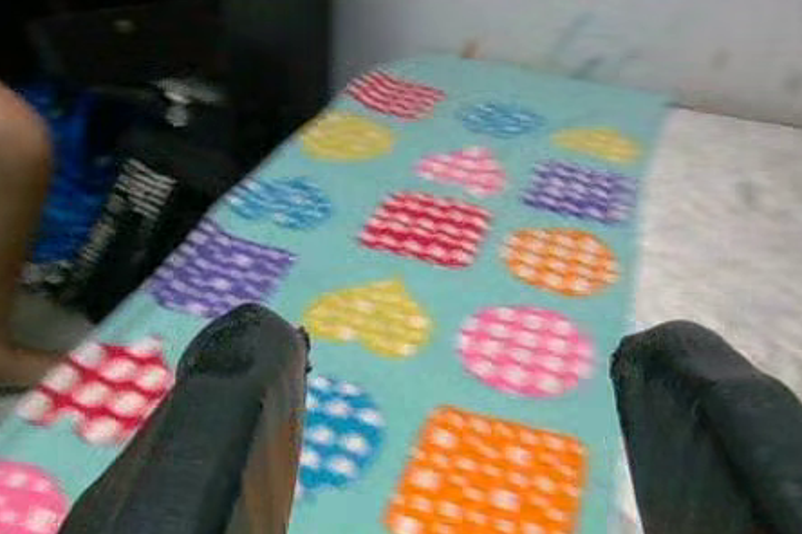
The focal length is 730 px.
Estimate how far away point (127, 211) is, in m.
1.172
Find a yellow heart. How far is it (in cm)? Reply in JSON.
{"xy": [378, 316], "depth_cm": 72.1}
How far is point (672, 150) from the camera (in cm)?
107.2
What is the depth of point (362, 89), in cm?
113.6
